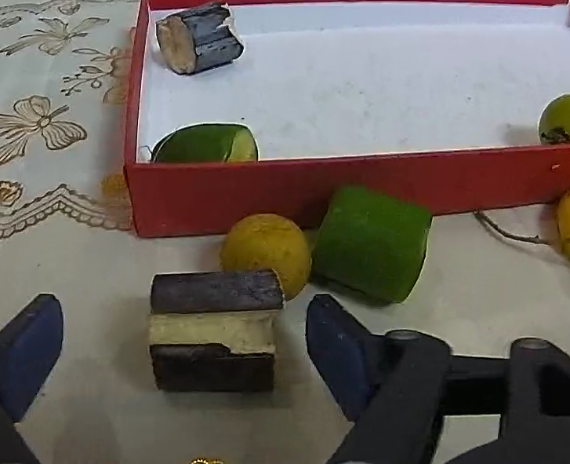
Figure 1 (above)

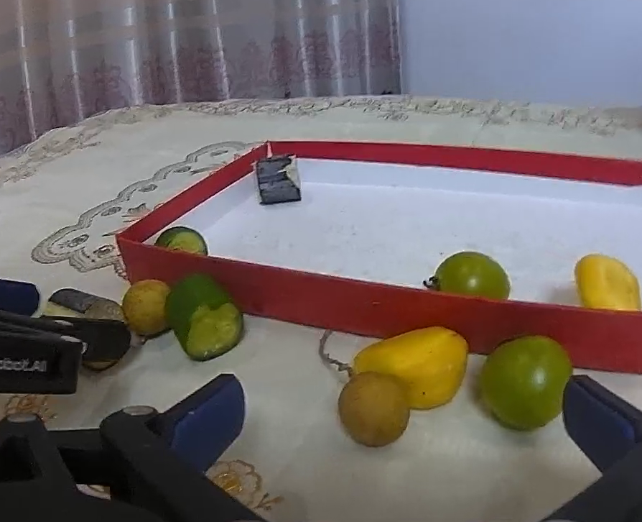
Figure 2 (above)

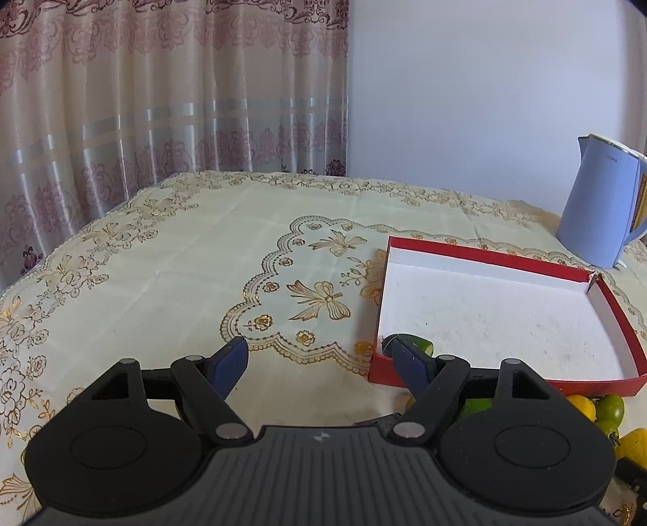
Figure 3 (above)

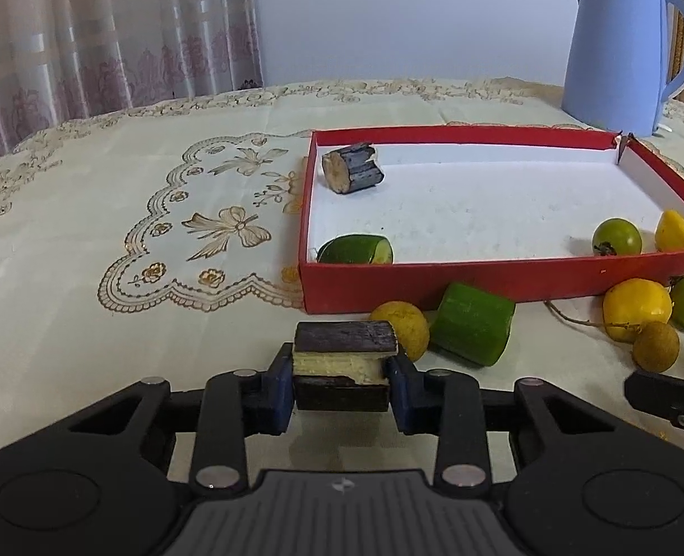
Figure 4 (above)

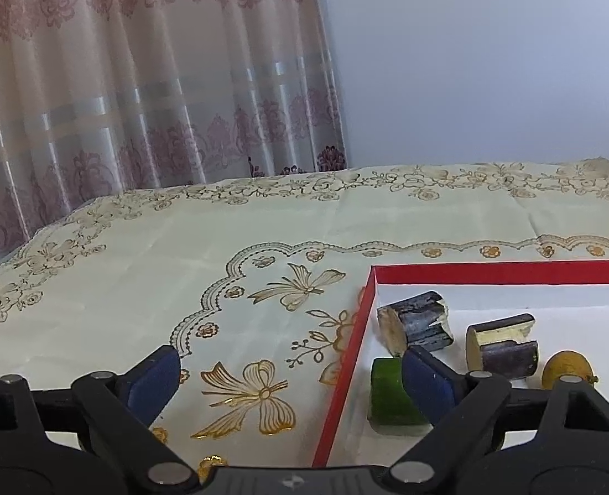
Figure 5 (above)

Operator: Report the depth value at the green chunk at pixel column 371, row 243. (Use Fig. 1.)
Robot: 184 mm.
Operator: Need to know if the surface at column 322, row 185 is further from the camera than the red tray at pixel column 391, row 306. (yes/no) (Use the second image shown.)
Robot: Yes.
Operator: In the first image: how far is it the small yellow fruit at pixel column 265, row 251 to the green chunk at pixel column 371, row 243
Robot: 33 mm.
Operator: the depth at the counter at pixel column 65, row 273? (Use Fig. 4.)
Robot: 258 mm.
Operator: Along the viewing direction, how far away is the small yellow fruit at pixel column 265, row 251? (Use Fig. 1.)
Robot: 182 mm.
